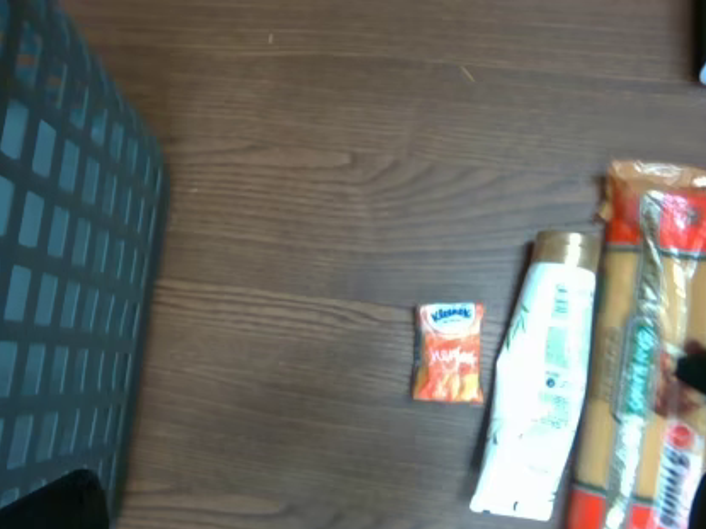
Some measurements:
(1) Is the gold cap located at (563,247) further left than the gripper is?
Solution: Nope
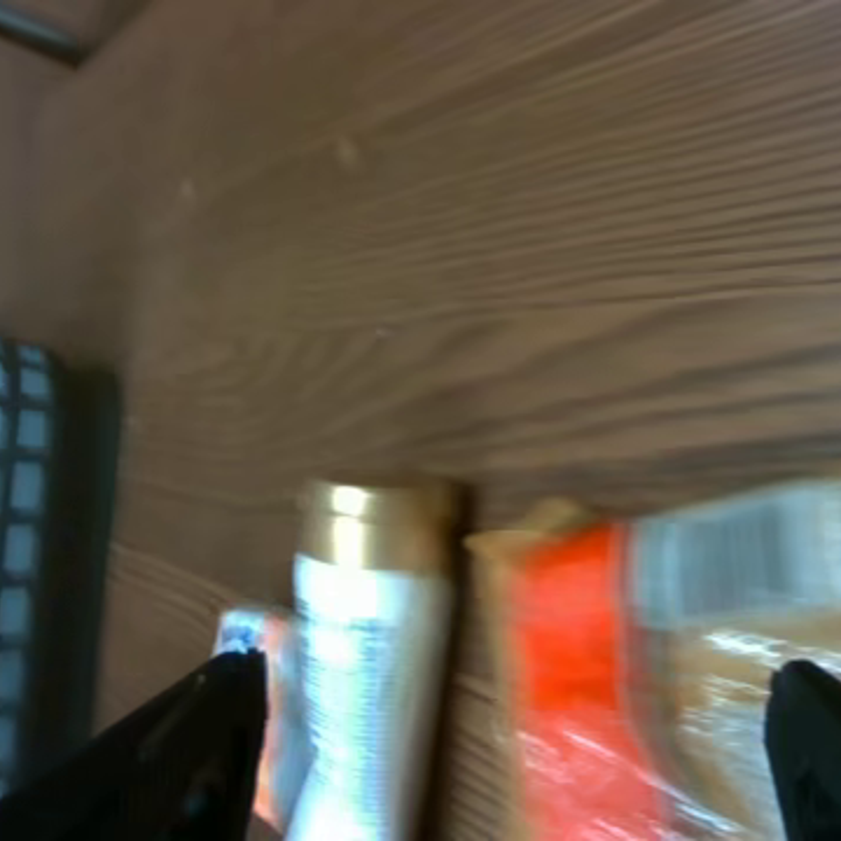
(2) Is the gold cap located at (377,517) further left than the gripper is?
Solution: Yep
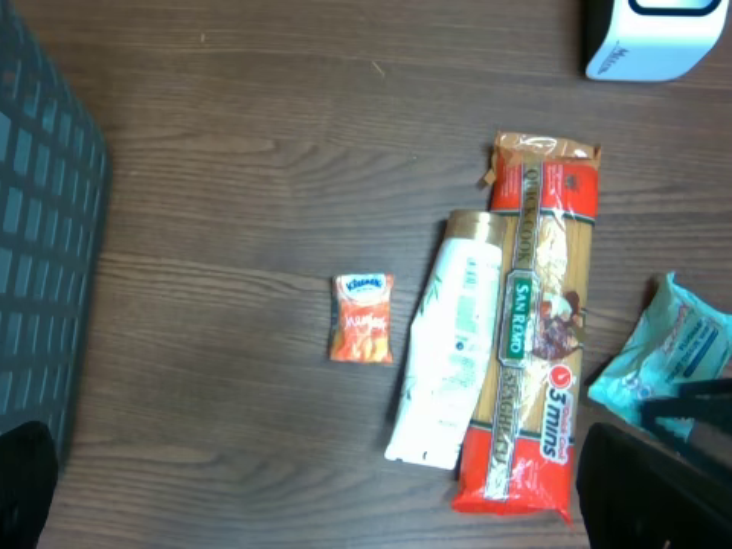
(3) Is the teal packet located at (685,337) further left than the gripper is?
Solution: Nope
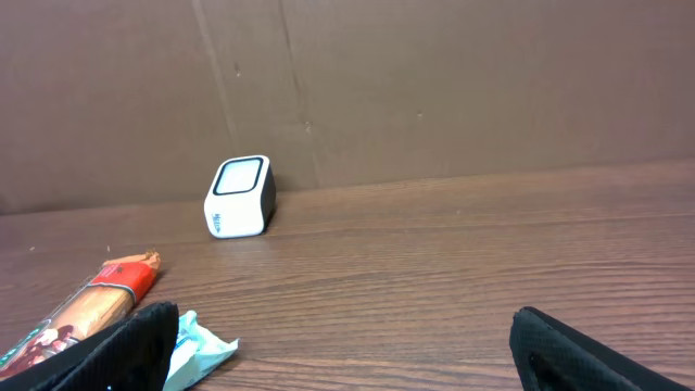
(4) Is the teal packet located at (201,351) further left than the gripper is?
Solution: Yep
